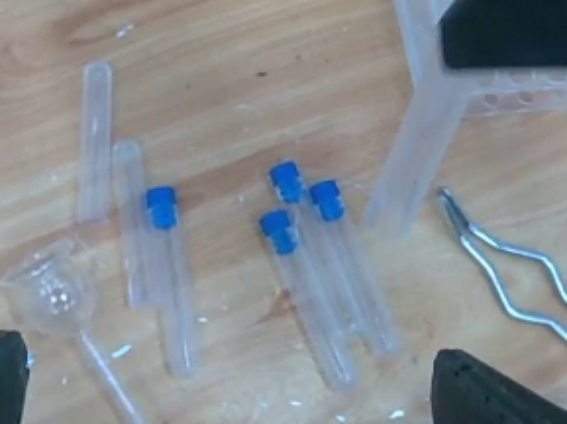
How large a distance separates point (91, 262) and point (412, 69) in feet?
0.611

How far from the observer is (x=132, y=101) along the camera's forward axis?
358 millimetres

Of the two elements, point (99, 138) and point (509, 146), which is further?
point (509, 146)

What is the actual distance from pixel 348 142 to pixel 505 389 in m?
0.264

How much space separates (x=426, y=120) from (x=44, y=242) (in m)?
0.193

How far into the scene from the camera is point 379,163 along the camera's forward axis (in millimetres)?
376

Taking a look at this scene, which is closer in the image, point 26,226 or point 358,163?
point 26,226

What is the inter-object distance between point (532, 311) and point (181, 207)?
6.83 inches

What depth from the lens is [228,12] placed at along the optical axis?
38.2 cm

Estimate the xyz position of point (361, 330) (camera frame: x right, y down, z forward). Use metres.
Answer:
(0.035, 0.054, 0.348)

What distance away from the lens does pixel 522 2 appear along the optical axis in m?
0.157

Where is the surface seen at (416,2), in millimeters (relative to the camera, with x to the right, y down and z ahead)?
(64, -101, 386)

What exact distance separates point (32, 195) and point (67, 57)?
2.71 inches

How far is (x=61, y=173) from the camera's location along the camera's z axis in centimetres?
34.0

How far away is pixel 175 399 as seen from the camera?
322 millimetres

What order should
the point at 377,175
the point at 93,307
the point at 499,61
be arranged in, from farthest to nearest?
the point at 377,175 > the point at 93,307 > the point at 499,61

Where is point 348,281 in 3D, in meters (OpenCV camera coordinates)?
(0.029, 0.032, 0.354)

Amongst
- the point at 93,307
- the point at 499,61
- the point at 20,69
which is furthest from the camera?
the point at 20,69

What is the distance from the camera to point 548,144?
1.312 ft

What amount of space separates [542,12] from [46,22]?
265 mm

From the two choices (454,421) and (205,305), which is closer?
(454,421)

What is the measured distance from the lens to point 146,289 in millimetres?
332

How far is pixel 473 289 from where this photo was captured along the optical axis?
14.47 inches
